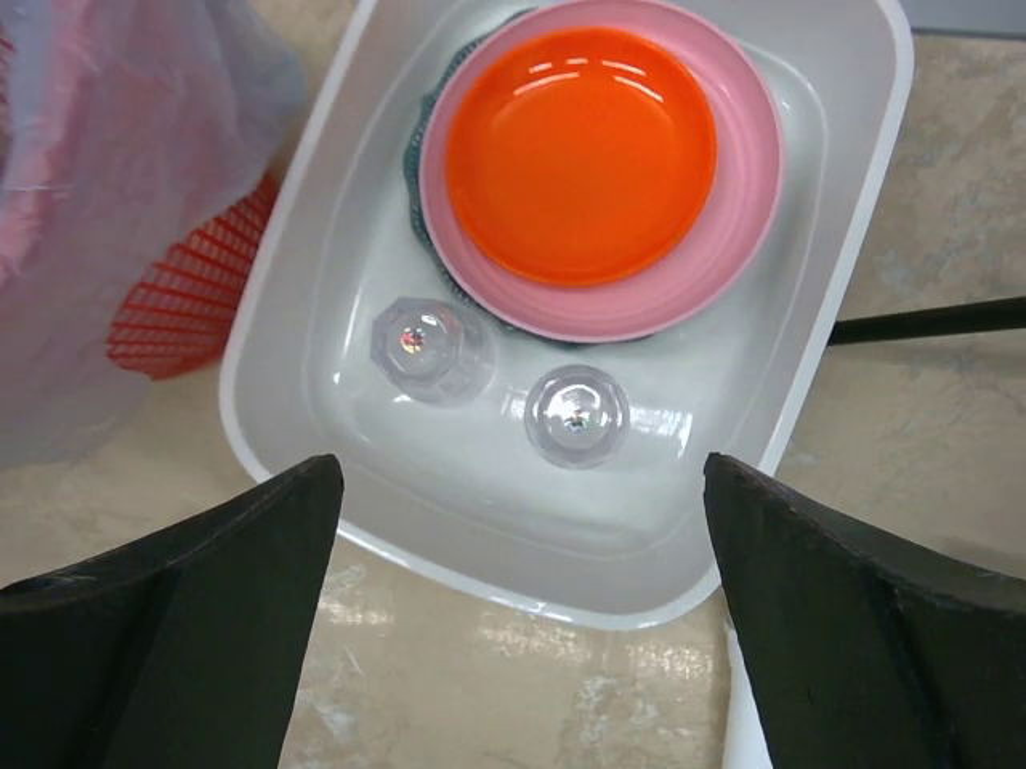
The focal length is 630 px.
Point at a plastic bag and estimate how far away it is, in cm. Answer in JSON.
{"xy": [151, 108], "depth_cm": 21.0}
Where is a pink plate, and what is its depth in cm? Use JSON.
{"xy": [638, 305], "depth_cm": 34.6}
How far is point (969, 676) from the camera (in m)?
0.060
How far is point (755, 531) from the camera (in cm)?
11.7
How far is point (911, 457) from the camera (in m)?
0.367
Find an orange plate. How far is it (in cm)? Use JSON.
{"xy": [582, 148], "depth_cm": 35.6}
